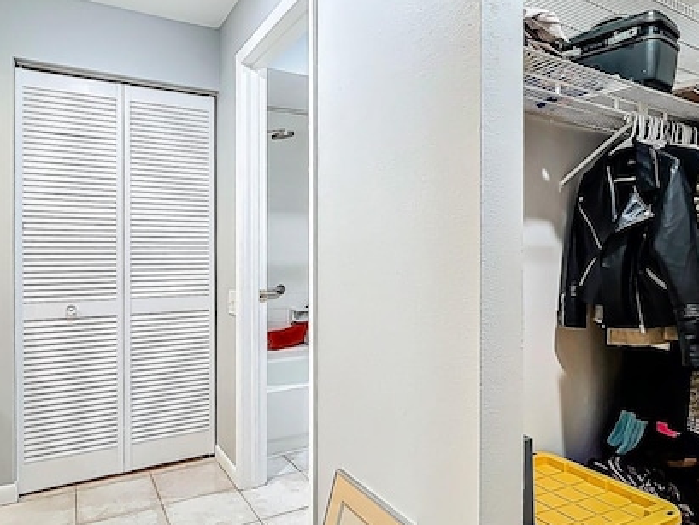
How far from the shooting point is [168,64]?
261 centimetres

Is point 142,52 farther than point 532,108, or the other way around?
point 142,52

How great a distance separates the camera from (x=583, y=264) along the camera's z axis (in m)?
1.98

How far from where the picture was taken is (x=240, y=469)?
2405 millimetres

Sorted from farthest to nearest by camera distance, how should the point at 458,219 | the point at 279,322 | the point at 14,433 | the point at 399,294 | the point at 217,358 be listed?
the point at 279,322 → the point at 217,358 → the point at 14,433 → the point at 399,294 → the point at 458,219

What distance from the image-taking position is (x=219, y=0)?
2425 mm

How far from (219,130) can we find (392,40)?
1674mm

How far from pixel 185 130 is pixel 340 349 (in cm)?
176

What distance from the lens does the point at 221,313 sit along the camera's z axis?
272 cm

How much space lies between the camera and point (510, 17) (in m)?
1.05

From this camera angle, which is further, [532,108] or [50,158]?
[50,158]

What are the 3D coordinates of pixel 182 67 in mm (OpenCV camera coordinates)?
(-891, -1031, 2639)

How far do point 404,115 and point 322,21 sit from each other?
0.63m

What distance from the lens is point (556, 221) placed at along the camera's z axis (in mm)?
2148

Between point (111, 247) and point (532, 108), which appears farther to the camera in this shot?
point (111, 247)

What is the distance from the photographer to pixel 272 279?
386cm

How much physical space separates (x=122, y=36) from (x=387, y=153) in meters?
1.91

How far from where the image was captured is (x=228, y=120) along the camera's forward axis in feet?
8.48

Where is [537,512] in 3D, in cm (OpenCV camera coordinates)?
(61, 81, 162)

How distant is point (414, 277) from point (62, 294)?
1.98 m

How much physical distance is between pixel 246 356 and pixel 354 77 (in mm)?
1463

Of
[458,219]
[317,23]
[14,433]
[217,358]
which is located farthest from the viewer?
[217,358]

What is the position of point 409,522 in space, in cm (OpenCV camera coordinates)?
(14, 64, 121)
